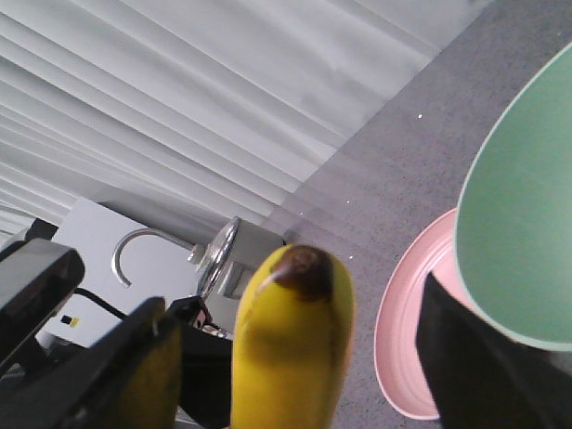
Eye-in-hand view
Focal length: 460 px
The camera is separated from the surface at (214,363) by 22 centimetres.
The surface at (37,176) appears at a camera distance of 187 centimetres.
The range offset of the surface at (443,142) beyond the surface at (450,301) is 50 centimetres.
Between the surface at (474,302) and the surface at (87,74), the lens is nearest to the surface at (474,302).
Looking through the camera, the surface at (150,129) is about 129 centimetres away.
